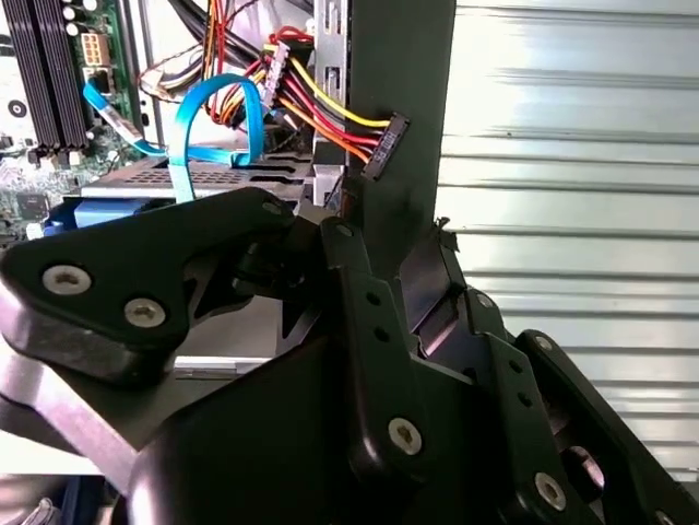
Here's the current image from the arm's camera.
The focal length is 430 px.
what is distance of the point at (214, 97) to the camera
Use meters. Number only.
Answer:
0.256
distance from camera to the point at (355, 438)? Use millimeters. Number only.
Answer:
64
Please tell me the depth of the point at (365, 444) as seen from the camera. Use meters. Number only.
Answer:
0.062
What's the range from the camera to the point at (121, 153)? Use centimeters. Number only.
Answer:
31.7
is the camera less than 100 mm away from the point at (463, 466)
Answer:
Yes
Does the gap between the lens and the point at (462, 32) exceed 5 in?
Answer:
Yes
